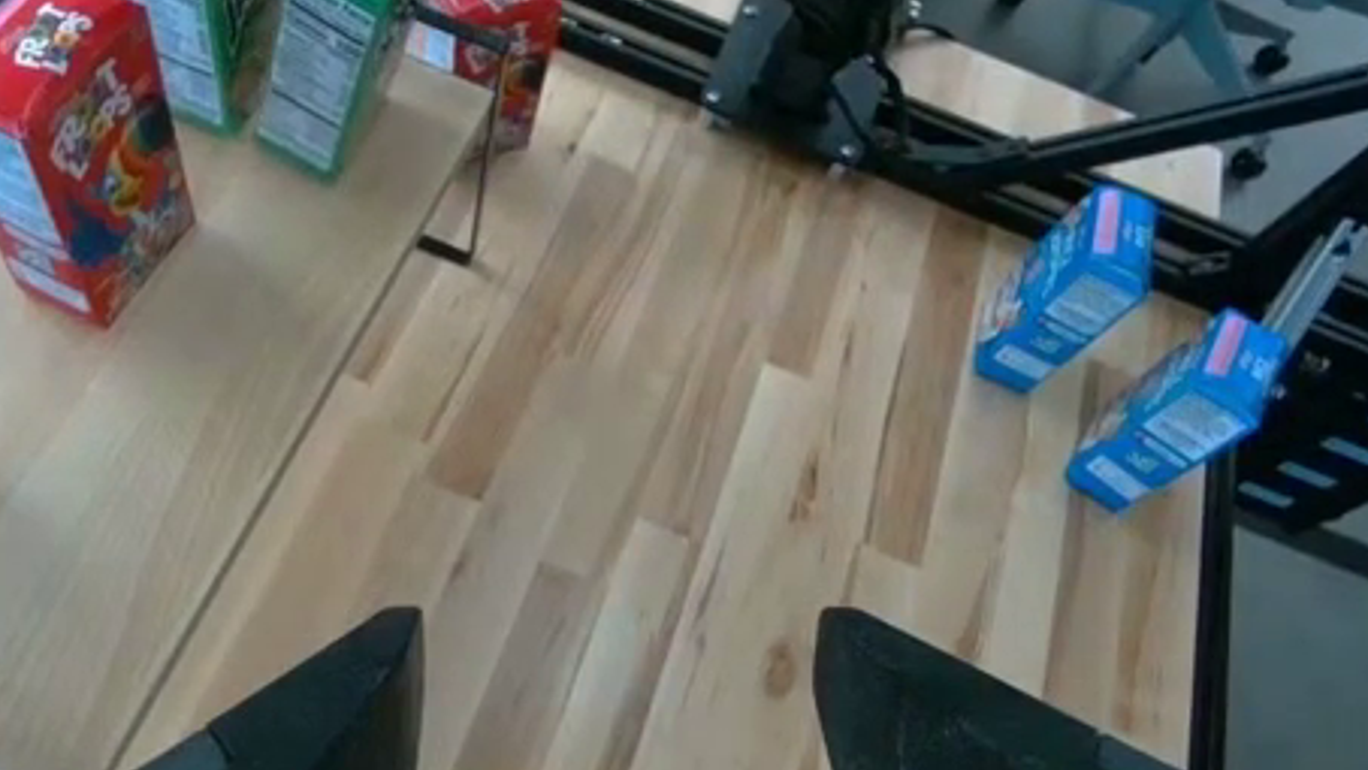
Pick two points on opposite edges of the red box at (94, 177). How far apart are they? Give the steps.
Real size ≈ 12.1 cm
Opposite edges: (7, 2), (144, 277)
Size in pixels = √((144 − 7)² + (277 − 2)²) = 307 px
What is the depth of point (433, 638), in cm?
54.0
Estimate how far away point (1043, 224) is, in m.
0.735
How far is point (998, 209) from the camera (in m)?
0.738
